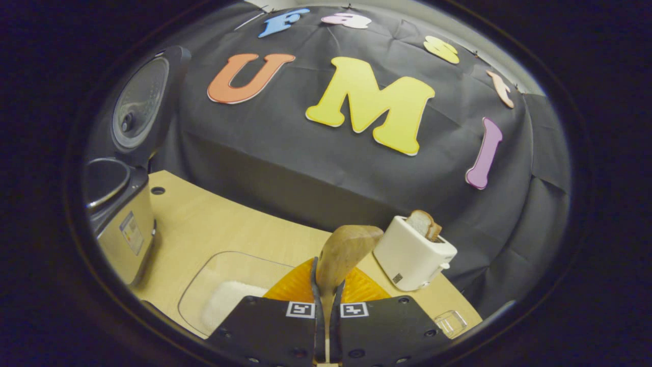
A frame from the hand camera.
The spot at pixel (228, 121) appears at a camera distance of 18 in.
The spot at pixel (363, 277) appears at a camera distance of 4 in.
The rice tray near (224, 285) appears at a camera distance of 8 in.
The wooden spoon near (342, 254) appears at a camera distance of 4 in.
